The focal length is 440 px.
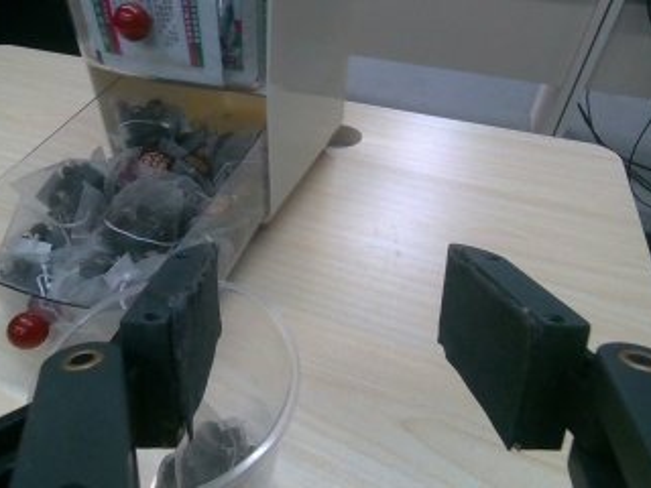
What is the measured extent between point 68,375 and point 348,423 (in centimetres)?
16.7

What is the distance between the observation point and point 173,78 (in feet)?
0.763

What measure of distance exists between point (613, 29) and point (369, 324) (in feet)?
4.729

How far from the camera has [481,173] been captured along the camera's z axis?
1.251 ft

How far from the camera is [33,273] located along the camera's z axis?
0.697ft

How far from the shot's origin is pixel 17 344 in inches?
7.45

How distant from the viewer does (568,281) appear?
28.8 cm

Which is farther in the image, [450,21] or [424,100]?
[424,100]

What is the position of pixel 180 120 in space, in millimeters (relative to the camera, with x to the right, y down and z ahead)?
(-94, -79, 277)

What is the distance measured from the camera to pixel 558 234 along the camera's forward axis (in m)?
0.323

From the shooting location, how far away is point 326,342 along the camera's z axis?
9.44 inches

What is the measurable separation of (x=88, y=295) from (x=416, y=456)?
6.36 inches

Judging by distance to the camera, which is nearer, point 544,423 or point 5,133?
point 544,423

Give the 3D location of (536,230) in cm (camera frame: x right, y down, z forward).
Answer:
(14.8, -0.9, 32.6)

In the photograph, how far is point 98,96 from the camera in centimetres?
27.0

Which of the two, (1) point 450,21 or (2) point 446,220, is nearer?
(2) point 446,220

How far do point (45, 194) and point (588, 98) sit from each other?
2.003 m

